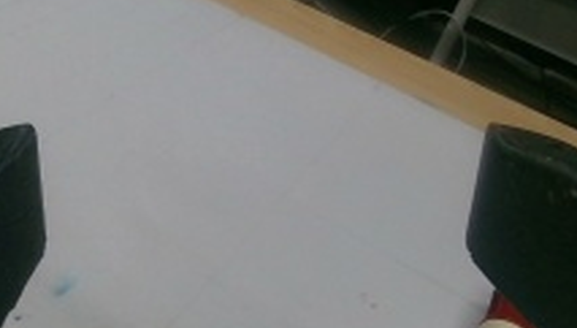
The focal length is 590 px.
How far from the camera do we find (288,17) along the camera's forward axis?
50.9 centimetres

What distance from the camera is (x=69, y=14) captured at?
39.5cm

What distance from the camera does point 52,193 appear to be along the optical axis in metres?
0.277

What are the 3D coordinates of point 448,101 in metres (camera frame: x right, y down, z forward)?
(0.119, -0.048, 0.465)

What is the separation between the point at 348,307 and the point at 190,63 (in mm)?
197

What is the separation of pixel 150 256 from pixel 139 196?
3.7 centimetres

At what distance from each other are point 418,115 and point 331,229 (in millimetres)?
137

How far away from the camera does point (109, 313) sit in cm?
24.0

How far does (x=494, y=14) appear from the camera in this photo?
1638 millimetres

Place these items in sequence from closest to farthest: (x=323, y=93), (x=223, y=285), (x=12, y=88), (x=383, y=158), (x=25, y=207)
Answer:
(x=25, y=207), (x=223, y=285), (x=12, y=88), (x=383, y=158), (x=323, y=93)

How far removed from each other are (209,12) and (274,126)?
13.8 cm

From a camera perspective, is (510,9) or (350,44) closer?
(350,44)

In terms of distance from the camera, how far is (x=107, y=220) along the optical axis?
0.901 feet

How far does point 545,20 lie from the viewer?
1592 mm

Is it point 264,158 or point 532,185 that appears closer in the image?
point 532,185

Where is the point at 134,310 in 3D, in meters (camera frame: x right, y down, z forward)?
(-0.065, 0.062, 0.244)

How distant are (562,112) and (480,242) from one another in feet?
6.400

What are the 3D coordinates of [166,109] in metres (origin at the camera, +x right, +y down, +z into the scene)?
(-0.074, -0.032, 0.346)

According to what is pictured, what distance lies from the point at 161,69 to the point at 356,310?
198mm

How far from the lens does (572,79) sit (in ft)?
6.195

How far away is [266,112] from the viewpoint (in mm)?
370

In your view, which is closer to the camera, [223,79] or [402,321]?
[402,321]

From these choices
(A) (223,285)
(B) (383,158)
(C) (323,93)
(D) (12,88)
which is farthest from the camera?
(C) (323,93)
